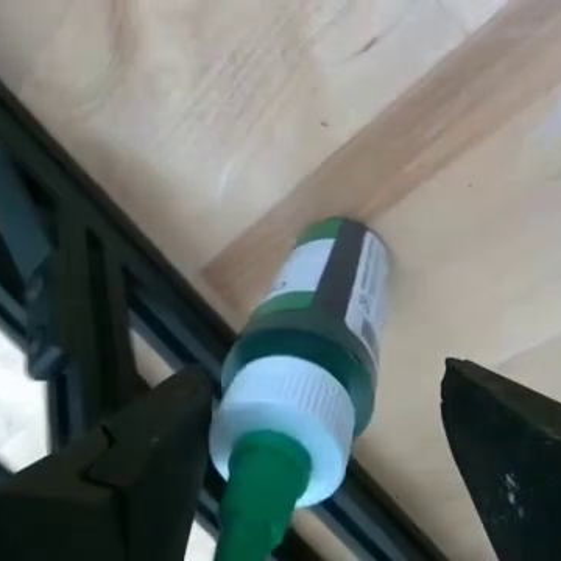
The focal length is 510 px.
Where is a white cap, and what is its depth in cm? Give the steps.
Location: (287, 398)
Edges: (223, 402), (349, 452)
Size in the image = sqrt((349 - 223)**2 + (452 - 402)**2) = 136 px
Physical size ~ 2.7 cm
Distance = focal length * physical size / size in the image = 510 * 2.7 / 136 = 10.1 cm
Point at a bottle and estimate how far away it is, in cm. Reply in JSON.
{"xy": [299, 366], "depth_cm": 10.6}
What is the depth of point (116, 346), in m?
0.17
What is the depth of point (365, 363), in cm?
11.7
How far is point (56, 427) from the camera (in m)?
0.16
